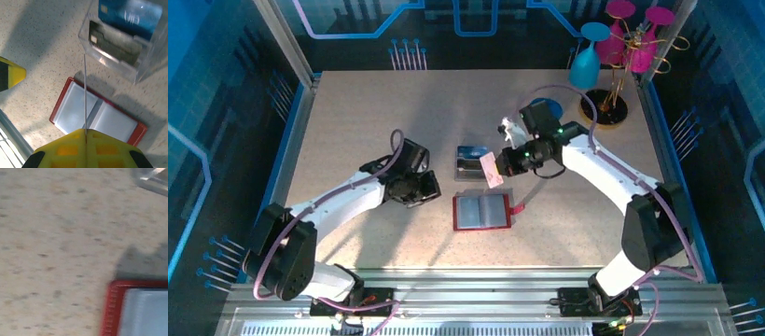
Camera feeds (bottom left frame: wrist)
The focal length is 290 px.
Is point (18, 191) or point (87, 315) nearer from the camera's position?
point (18, 191)

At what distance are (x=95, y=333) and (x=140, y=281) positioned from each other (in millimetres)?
40

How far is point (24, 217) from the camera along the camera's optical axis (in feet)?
0.458

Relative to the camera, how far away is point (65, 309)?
15.6cm

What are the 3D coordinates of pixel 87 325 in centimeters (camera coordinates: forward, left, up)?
(16.3, -0.2, -4.2)

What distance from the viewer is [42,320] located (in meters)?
0.151

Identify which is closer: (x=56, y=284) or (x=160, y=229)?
(x=56, y=284)

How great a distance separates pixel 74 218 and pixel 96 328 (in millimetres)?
64

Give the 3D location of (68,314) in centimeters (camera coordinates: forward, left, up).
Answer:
(15.7, 0.9, -3.4)

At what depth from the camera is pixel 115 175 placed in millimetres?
157

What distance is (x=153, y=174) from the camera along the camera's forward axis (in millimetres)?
158

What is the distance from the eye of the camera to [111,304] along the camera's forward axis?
16.1 centimetres

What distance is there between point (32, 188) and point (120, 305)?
0.077 meters

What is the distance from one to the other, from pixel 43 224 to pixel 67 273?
29 millimetres

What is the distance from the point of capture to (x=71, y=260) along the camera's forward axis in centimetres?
15.3

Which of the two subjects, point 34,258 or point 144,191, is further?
point 144,191

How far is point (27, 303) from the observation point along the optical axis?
14.6cm

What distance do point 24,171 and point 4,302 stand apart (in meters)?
0.062

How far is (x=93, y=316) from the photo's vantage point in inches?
6.47

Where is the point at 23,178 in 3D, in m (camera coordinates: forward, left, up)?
(0.137, 0.027, 0.033)

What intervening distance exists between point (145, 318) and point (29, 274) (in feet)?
0.239
